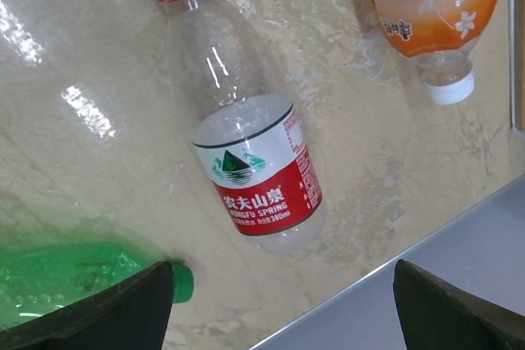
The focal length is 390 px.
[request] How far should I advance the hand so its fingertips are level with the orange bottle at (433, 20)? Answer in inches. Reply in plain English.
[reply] The along-axis distance from the fingertips to the orange bottle at (433, 20) works out to 5.1 inches.
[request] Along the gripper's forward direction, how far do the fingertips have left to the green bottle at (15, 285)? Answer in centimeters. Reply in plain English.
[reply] Counting only the direction the gripper points, the green bottle at (15, 285) is ahead of the jaw tips by 2.9 centimeters.
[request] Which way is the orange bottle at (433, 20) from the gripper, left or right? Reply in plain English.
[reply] With respect to the fingers, the orange bottle at (433, 20) is located on the right.
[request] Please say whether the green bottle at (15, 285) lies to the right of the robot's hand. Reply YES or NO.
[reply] NO
